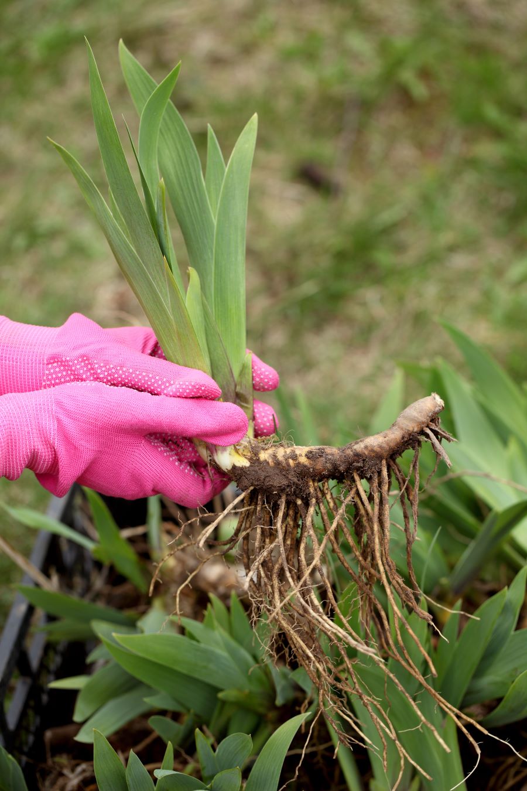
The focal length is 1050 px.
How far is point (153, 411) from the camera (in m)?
0.750
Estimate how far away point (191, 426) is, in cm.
74.8
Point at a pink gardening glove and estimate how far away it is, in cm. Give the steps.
Location: (260, 374)
Edges: (111, 329), (275, 412)
Apparent span = √((275 - 111)² + (412 - 329)²) = 184 px
Physical span ≈ 14.5 cm
Depth = focal length · physical span / apparent span = 1050 · 14.5 / 184 = 82.7 cm
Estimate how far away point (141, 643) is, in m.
0.791
